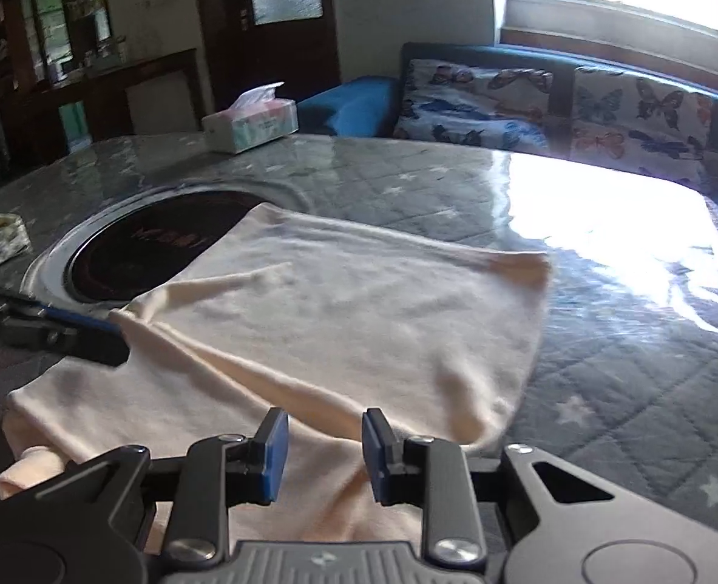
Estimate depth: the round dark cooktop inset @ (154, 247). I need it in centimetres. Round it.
Estimated at 42 cm.
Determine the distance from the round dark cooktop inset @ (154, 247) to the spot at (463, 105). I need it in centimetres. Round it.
It's about 154 cm.
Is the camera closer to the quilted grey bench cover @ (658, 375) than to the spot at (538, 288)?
Yep.
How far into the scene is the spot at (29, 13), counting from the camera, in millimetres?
I'd estimate 2766 mm.
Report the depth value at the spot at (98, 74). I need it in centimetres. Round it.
The depth is 202 cm.
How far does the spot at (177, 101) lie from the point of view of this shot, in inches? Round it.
Roughly 99 in from the viewpoint.
